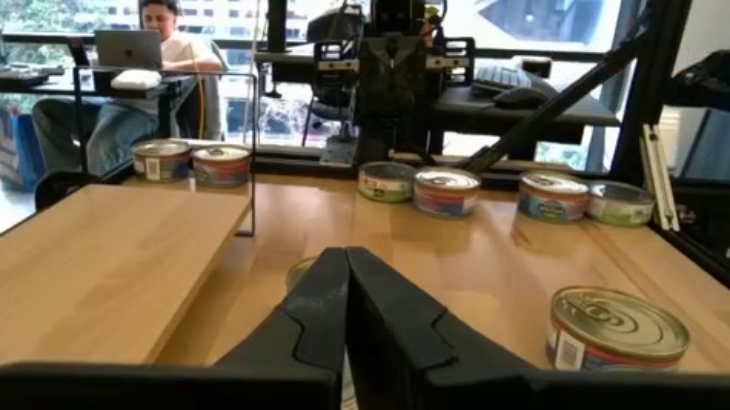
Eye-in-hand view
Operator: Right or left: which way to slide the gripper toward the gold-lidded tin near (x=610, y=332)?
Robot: Right, as far as I can tell.
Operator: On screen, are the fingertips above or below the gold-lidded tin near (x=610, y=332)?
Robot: The fingertips appear above the gold-lidded tin near (x=610, y=332) in the shot.
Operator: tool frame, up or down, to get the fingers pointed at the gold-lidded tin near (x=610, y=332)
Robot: It's down.
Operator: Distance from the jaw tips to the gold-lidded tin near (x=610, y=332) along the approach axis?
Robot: About 19cm.
